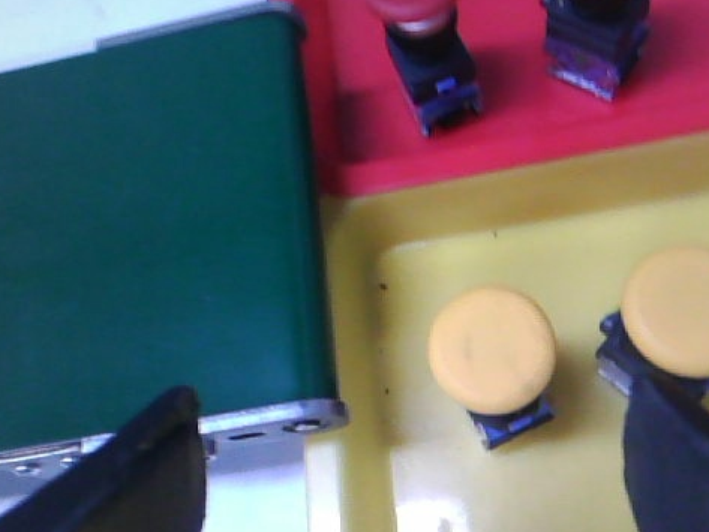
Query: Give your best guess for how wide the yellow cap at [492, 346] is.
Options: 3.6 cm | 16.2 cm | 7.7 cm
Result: 3.6 cm
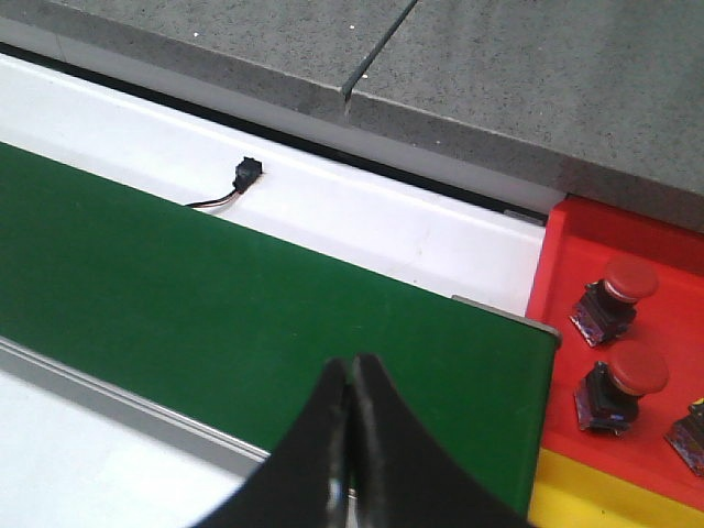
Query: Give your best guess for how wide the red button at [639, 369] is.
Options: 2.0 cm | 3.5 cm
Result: 3.5 cm
